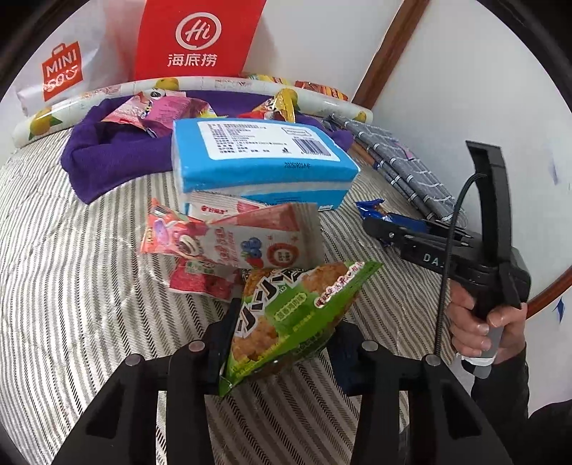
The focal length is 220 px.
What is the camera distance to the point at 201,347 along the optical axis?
7.4 cm

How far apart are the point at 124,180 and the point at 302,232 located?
0.186m

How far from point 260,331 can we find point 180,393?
3.7cm

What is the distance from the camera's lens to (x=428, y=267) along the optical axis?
139 mm

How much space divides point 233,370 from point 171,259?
0.097 metres

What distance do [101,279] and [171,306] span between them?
5.6 cm

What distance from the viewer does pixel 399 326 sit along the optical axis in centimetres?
16.1

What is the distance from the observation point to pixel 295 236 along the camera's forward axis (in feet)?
0.313

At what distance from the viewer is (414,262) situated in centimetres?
14.9

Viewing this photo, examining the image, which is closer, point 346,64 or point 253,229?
point 253,229

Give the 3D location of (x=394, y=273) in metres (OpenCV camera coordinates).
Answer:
(0.113, 0.025, 0.198)

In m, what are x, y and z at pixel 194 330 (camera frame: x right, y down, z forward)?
(-0.051, 0.048, 0.116)

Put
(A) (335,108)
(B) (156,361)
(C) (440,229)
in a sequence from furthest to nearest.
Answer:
(A) (335,108), (C) (440,229), (B) (156,361)

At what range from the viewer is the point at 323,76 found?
1.684 ft

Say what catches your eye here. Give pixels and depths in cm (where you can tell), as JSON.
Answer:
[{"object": "green snack packet", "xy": [286, 318], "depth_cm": 7.7}, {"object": "striped bedspread", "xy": [72, 286]}, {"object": "blue tissue pack", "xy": [257, 157], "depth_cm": 14.0}]

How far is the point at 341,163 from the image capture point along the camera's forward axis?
0.177 meters

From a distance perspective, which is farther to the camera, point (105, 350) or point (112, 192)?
point (112, 192)

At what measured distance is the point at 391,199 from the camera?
0.300 m
